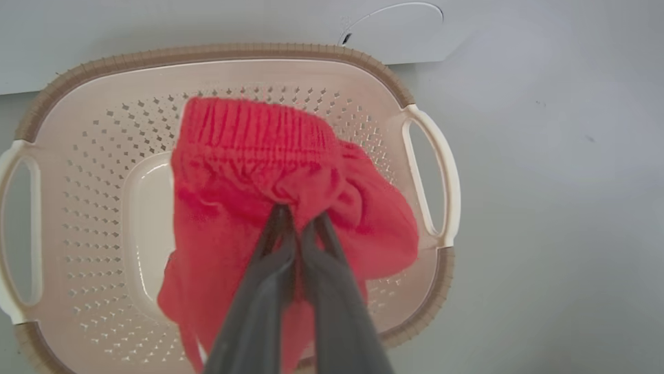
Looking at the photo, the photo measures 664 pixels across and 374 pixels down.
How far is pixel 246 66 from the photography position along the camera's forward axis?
0.28m

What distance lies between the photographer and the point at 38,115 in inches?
8.29

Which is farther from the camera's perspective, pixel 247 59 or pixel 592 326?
pixel 592 326

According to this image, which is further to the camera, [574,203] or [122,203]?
[574,203]

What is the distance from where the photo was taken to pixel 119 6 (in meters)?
0.25

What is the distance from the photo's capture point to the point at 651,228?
516 millimetres

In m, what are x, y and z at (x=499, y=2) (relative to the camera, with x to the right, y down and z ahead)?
(0.158, -0.175, 0.331)

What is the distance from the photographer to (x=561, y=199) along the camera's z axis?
49.3 cm

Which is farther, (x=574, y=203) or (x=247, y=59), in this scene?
(x=574, y=203)

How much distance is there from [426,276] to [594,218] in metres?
0.35

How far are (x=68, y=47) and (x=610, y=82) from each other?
0.74 metres

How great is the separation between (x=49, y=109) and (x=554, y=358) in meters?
0.59

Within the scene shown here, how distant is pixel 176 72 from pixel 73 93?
0.07 m

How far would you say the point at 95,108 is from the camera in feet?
0.81

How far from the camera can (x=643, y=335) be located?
18.75 inches

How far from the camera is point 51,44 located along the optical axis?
27.8 cm

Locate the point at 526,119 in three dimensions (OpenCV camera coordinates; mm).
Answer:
(280, -97, 511)

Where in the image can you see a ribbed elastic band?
(251, 126)
